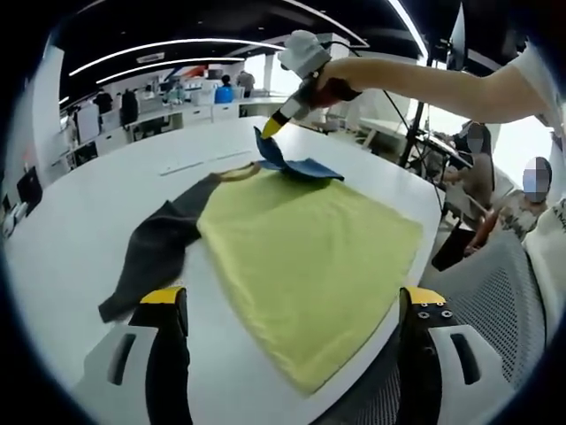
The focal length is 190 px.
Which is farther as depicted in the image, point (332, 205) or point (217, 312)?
point (332, 205)

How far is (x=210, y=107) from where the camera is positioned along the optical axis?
1989 millimetres

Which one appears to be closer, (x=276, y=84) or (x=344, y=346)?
(x=344, y=346)

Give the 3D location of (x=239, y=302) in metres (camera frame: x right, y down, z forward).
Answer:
(-0.060, 0.106, 0.190)

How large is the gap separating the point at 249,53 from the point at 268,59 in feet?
3.214

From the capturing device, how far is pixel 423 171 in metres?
1.580

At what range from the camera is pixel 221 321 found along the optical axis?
0.168 metres

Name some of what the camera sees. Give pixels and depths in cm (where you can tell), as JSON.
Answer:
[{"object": "garment", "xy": [309, 257], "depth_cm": 25.4}, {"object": "white worktop", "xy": [106, 204]}, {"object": "blue sleeve", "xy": [296, 164]}]

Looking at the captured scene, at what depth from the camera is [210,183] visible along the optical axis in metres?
0.388

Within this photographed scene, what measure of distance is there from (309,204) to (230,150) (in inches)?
14.43

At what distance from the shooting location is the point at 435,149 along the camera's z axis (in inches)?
23.77

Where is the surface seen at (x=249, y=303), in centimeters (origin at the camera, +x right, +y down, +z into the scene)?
(-4.7, 10.6, 19.0)

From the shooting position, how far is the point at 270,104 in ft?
9.214

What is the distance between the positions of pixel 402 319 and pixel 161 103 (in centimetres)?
377.0

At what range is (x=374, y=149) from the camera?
7.584 ft

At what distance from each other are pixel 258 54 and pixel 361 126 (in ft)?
17.914

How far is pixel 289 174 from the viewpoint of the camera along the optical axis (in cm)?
45.0

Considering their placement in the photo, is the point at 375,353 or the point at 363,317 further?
the point at 363,317
